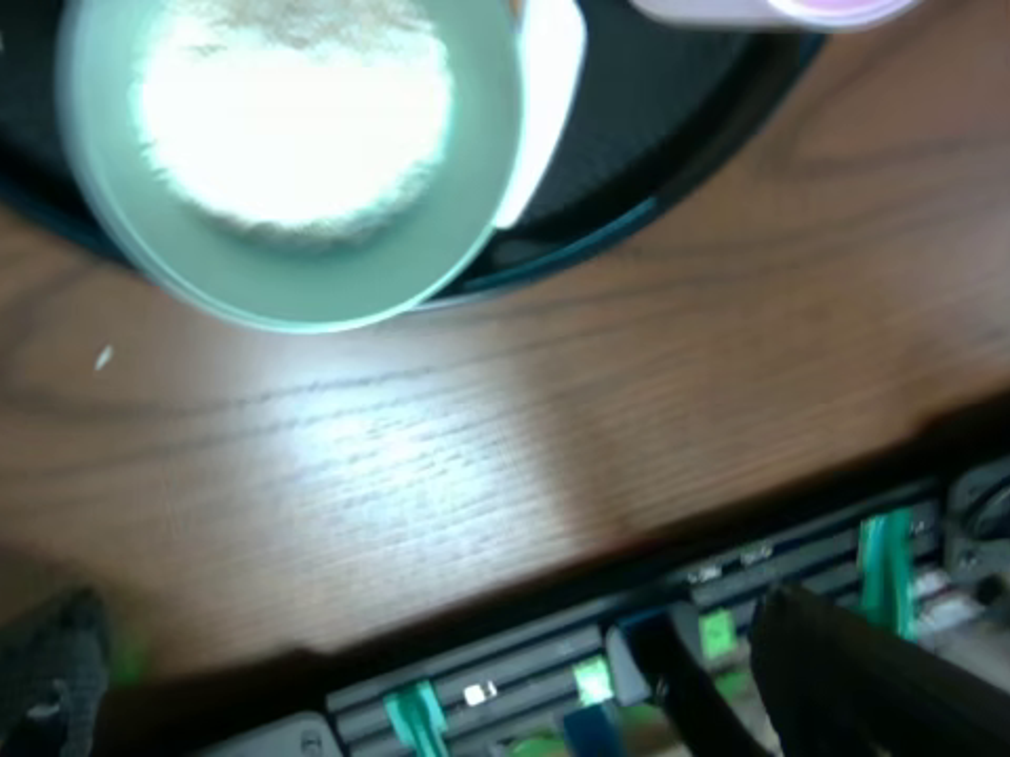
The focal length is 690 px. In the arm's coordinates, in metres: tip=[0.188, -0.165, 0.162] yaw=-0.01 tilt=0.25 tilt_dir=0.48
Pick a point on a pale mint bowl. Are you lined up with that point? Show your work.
Pale mint bowl: pixel (337, 291)
Where the gripper would land: (332, 317)
Gap right in the picture ≈ 0.000 m
Gap up in the picture ≈ 0.016 m
Picture right, in the arm's axes = (cos(yaw), sin(yaw)) = (cos(-0.01), sin(-0.01)) = (1.000, -0.010)
Picture up, in the arm's axes = (-sin(yaw), cos(yaw)) = (0.010, 1.000)
Move = gap right * picture right + gap up * picture up = 0.000 * (1.000, -0.010) + 0.016 * (0.010, 1.000) = (0.000, 0.016) m
New position = tip + move = (0.188, -0.165) + (0.000, 0.016) = (0.188, -0.149) m
Distance to move = sqrt(0.000^2 + 0.016^2) = 0.016 m
Lined up (within 0.02 m)? 0.016 < 0.02, so yes
